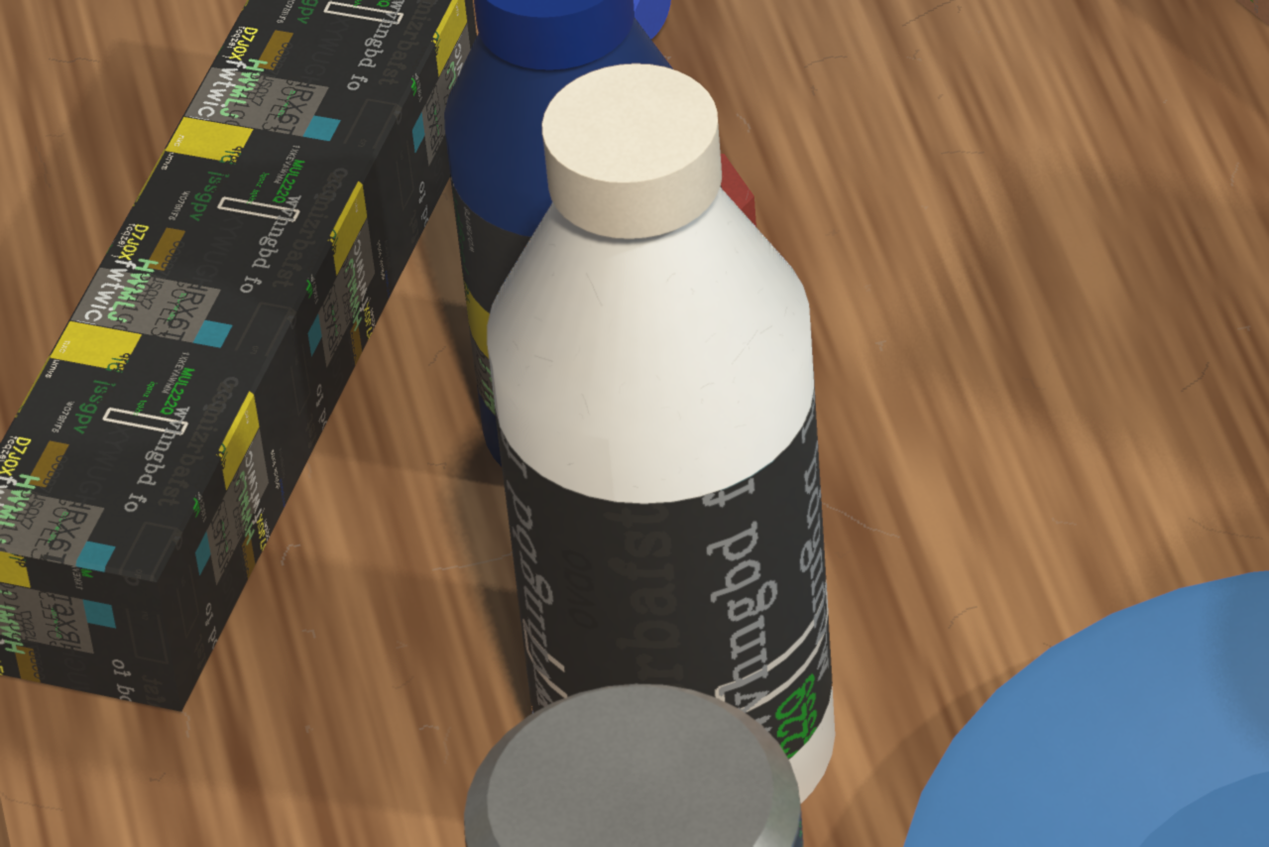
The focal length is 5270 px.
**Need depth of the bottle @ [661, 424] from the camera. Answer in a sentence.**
The picture puts the bottle @ [661, 424] at a depth of 91.1cm.

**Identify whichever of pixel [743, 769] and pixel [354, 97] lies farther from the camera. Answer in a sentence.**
Out of pixel [743, 769] and pixel [354, 97], the one further from the camera is pixel [354, 97].

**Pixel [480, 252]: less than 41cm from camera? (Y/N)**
N

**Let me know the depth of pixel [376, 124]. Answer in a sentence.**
The distance from the camera to pixel [376, 124] is 108.1cm.

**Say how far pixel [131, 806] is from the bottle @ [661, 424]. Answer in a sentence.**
The vector from pixel [131, 806] to the bottle @ [661, 424] has a length of 15.7cm.

